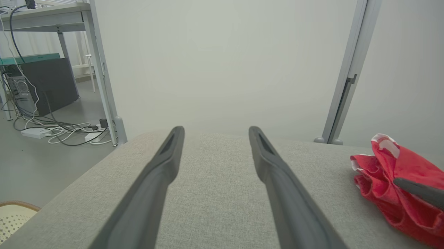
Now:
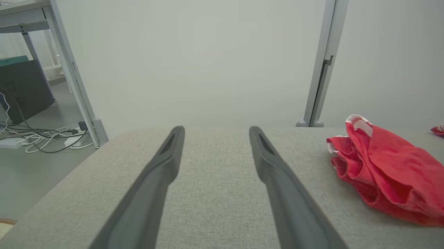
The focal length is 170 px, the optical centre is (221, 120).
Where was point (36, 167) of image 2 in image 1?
[56, 158]
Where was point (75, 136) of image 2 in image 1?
[95, 132]
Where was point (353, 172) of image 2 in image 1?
[378, 190]
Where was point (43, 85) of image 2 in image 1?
[71, 81]
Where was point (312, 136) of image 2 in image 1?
[333, 152]
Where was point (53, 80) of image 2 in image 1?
[79, 78]
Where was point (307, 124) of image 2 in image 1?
[325, 141]
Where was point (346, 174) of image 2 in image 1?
[370, 192]
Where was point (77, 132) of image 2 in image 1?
[97, 128]
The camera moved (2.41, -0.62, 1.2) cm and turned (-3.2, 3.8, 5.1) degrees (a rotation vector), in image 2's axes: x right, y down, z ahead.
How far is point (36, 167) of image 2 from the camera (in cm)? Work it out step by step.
Same point in image 1: (56, 158)
Lens distortion: too large to triangulate
Estimated depth ≈ 94.6 cm
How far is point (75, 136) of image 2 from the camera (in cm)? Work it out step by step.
Same point in image 1: (95, 132)
Lens distortion: small
With the camera's turn undone = (95, 132) rotated by (3.2, -3.8, -5.1) degrees = (78, 135)
Shift in x = 78 - 75 = 3 px, too small to triangulate
Estimated depth ≈ 117.0 cm
